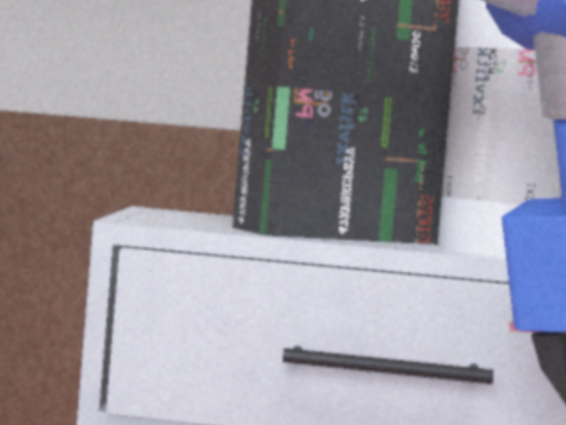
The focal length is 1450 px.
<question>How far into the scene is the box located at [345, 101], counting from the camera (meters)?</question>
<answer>1.12 m</answer>
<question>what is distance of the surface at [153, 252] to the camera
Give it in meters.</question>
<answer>1.07 m</answer>
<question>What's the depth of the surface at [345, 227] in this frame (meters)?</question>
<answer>1.13 m</answer>
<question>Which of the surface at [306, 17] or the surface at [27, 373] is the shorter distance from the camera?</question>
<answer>the surface at [306, 17]</answer>
